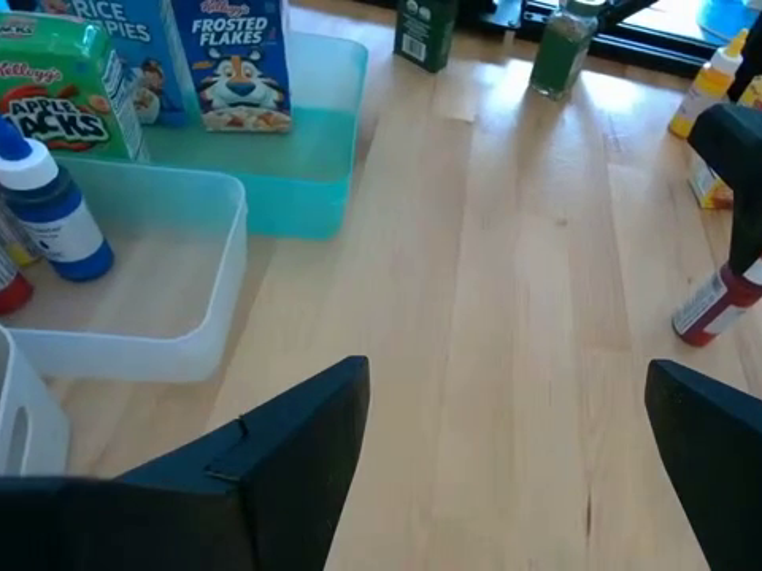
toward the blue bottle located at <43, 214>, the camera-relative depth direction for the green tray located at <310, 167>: closer
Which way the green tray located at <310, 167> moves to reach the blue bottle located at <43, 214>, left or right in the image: left.
